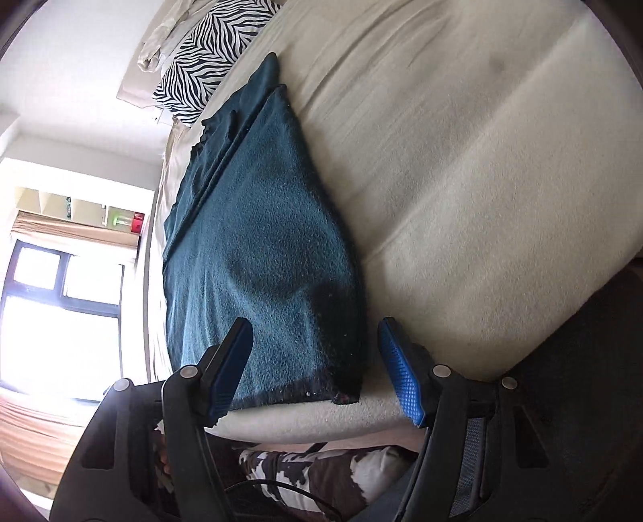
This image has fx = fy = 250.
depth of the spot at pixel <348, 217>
Approximately 5.6 in.
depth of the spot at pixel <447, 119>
Approximately 4.0 in.
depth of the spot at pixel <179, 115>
Approximately 27.6 in.
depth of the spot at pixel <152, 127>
Approximately 60.2 in.
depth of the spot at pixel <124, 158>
Approximately 63.2 in.
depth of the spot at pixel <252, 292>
Approximately 7.1 in.
